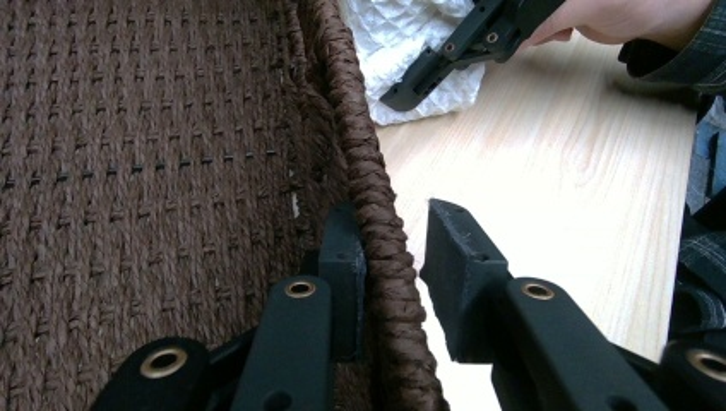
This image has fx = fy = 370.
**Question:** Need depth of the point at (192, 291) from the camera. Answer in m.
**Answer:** 0.181

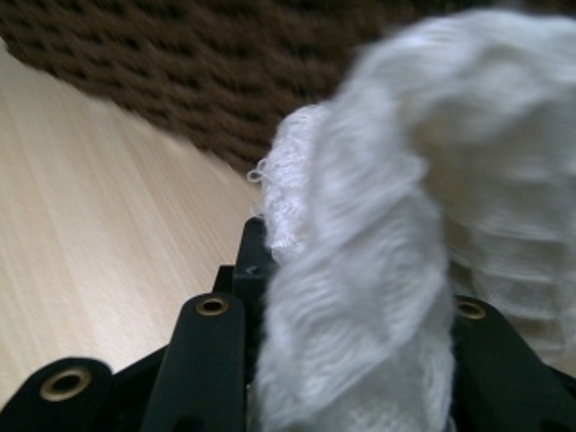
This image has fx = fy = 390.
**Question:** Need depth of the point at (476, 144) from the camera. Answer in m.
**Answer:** 0.064

